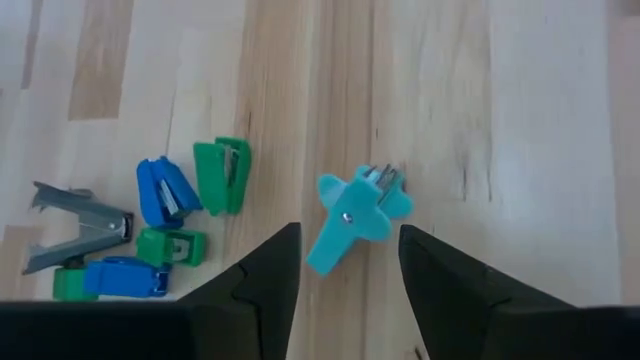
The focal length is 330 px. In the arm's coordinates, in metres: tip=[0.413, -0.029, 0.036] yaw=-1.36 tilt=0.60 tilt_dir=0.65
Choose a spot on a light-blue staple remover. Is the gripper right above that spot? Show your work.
Light-blue staple remover: pixel (352, 215)
Where the gripper would land: (359, 236)
Offset right in the picture ≈ -0.001 m
Offset up in the picture ≈ 0.008 m
Picture right, in the arm's axes = (cos(yaw), sin(yaw)) = (cos(-1.36), sin(-1.36)) = (0.209, -0.978)
Picture up, in the arm's axes = (-sin(yaw), cos(yaw)) = (0.978, 0.209)
Move = offset right * picture right + offset up * picture up = -0.001 * (0.209, -0.978) + 0.008 * (0.978, 0.209) = (0.008, 0.003) m
Target = tip + move = (0.413, -0.029) + (0.008, 0.003) = (0.421, -0.026) m
Length of the move = sqrt(0.008^2 + 0.003^2) = 0.009 m
Lined up (within 0.02 m)? 0.009 < 0.02, so yes
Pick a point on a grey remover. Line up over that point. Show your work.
Grey remover: pixel (104, 225)
Where the gripper would land: (359, 236)
Offset right in the picture ≈ -0.151 m
Offset up in the picture ≈ 0.007 m
Picture right, in the arm's axes = (cos(yaw), sin(yaw)) = (cos(-1.36), sin(-1.36)) = (0.209, -0.978)
Picture up, in the arm's axes = (-sin(yaw), cos(yaw)) = (0.978, 0.209)
Move = offset right * picture right + offset up * picture up = -0.151 * (0.209, -0.978) + 0.007 * (0.978, 0.209) = (-0.025, 0.149) m
Target = tip + move = (0.413, -0.029) + (-0.025, 0.149) = (0.388, 0.120) m
Length of the move = sqrt((-0.025)^2 + 0.149^2) = 0.151 m
Lined up before moving (within 0.02 m)? 0.151 >= 0.02, so no
